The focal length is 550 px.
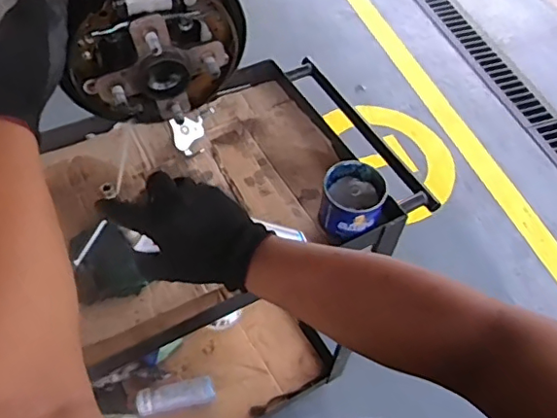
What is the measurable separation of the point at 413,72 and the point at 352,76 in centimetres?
27.1

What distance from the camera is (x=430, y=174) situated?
2067mm

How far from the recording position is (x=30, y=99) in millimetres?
443

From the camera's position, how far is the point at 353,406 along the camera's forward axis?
1.513 meters

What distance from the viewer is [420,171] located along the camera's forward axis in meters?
2.062

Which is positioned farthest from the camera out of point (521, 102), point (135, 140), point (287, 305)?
point (521, 102)

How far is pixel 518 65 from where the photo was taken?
2553mm

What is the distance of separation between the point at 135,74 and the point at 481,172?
5.948 ft

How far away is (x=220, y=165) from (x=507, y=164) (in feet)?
4.921

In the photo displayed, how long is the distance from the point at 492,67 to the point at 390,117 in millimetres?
670

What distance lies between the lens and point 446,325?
18.11 inches

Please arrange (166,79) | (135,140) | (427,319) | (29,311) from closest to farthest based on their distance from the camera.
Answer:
(29,311)
(427,319)
(166,79)
(135,140)

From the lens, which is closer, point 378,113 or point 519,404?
point 519,404

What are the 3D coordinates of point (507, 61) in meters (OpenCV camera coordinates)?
(1.068, -0.686, 2.532)

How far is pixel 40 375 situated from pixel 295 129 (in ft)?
2.630

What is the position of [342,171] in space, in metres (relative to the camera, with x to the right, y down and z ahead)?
(0.105, -0.061, 0.895)

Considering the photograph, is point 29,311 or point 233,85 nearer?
point 29,311

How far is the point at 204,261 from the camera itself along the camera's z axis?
0.535m

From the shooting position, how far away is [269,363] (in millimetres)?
1557

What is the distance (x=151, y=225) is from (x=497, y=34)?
8.253 feet

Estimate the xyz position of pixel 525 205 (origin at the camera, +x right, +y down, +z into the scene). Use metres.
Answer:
(0.924, -0.013, 2.038)

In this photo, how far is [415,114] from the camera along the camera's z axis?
2.289 meters
